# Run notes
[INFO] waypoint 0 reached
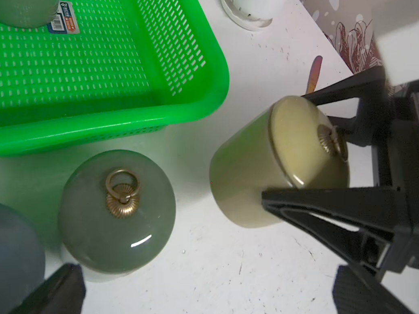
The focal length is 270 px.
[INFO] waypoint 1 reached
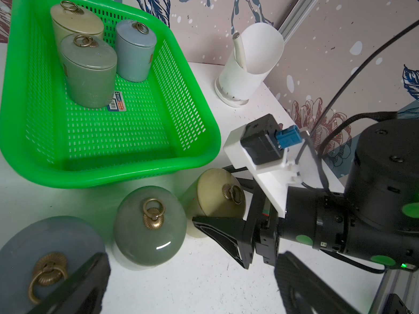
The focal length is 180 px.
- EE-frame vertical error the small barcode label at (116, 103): up 1.5 cm
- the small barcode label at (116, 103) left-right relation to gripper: left
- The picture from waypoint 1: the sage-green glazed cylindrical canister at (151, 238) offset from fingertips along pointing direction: 6.5 cm
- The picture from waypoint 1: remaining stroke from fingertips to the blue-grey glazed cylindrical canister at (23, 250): 3.3 cm
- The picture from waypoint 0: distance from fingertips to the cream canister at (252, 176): 10.0 cm
